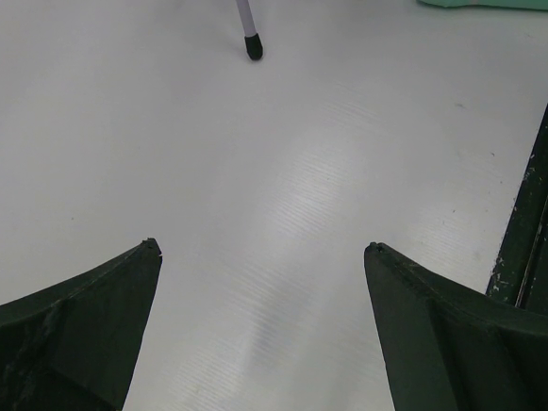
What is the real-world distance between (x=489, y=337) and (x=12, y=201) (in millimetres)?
461

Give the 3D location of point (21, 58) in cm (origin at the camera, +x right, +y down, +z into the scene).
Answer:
(-32.1, -18.7, 46.9)

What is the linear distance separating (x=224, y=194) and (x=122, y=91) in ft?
0.62

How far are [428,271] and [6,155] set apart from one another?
0.47 metres

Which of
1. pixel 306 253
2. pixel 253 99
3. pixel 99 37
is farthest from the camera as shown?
pixel 99 37

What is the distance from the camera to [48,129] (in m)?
0.43

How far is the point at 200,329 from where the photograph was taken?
0.34 metres

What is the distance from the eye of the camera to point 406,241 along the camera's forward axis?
360 millimetres

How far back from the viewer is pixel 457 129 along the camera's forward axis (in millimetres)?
403

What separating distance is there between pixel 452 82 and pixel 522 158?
116 millimetres

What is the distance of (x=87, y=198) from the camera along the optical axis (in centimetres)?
39.3

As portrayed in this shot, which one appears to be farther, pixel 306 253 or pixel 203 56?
pixel 203 56

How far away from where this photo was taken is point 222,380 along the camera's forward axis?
12.68 inches

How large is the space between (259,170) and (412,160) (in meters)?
0.16

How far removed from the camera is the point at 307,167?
1.292 ft

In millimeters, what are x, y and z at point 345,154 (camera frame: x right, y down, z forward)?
(77, -55, 398)

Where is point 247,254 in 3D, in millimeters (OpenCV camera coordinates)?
(-26, 48, 362)

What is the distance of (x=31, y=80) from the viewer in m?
0.46

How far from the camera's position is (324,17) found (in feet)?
1.54

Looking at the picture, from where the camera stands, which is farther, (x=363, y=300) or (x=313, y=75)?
(x=313, y=75)

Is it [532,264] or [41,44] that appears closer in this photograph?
[532,264]

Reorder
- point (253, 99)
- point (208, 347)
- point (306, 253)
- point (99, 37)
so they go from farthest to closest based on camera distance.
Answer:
point (99, 37) → point (253, 99) → point (306, 253) → point (208, 347)

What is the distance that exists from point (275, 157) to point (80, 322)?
12.69 inches
